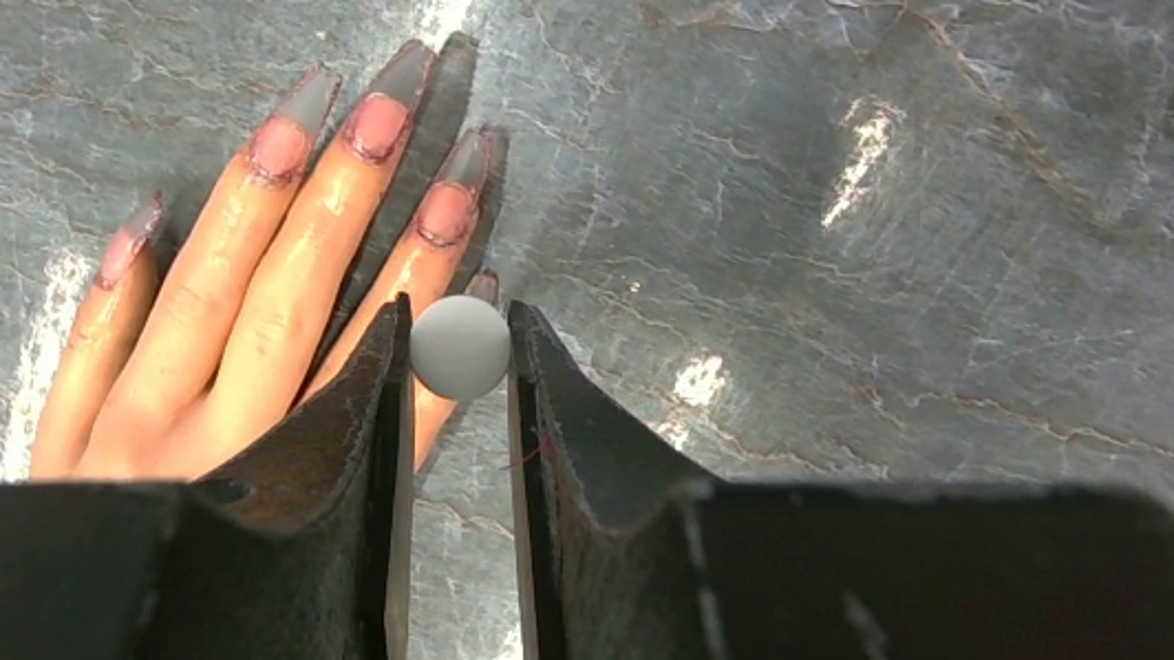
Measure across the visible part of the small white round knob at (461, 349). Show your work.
Physical span ≈ 1.7 cm
Endpoints: (461, 296), (461, 402)
Span in pixels = 402 − 296 = 106 px
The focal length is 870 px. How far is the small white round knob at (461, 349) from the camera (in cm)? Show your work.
Depth = focal length × physical span ÷ span in pixels = 870 × 1.7 ÷ 106 = 14.0 cm
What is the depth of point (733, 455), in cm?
17.8
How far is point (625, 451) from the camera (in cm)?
8.5
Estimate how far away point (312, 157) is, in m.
0.171
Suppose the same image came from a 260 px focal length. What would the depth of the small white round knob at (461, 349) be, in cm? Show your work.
Depth = focal length × physical span ÷ span in pixels = 260 × 1.7 ÷ 106 = 4.2 cm
